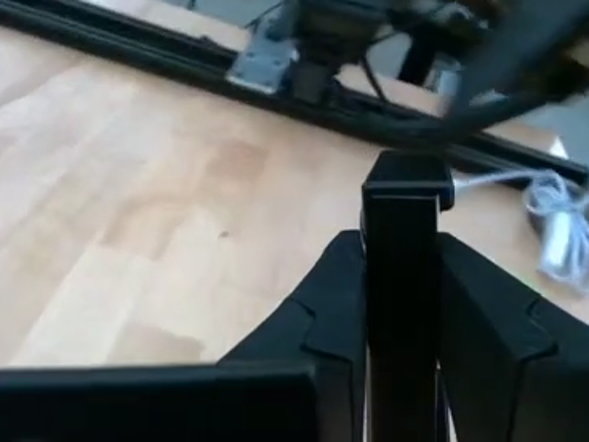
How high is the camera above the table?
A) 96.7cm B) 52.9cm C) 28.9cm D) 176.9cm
C

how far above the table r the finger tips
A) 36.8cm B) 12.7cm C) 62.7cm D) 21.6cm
D

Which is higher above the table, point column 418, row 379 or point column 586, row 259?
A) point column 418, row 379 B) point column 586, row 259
A

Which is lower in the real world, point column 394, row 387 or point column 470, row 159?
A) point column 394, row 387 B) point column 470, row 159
B

